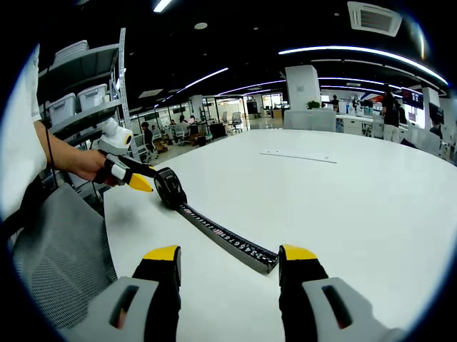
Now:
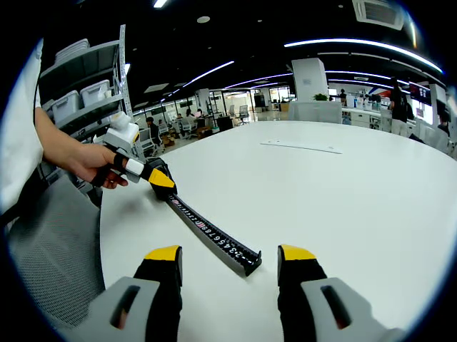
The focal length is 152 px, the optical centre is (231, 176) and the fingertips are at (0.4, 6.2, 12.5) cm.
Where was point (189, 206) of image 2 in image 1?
[203, 215]
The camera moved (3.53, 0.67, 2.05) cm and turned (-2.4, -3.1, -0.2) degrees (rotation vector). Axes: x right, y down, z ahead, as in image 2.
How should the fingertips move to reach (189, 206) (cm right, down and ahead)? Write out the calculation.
Same point in image 1: (203, 215)
Lens distortion: small
Without the rotation = (203, 215) rotated by (2.4, 3.1, 0.2) degrees = (212, 208)
Shift in x = 212 - 189 = 23 px
Pixels from centre = 212 - 231 = -19 px
Depth = (focal length × move right - pixels from centre × move ahead) / shift = (152 × 3.53 - (-19) × 2.05) / 23 = (536.56 - (-38.95)) / 23 = 575.51 / 23 = 25.0 cm
Right of the camera ≈ -7.1 cm
Down from the camera ≈ 5.2 cm
Offset = (right, down, depth) - fingertips = (-7.1, 5.2, 25.0) - (0.4, 6.2, 12.5) = (-7.5, -1.0, 12.5) cm
Between the fingers? no
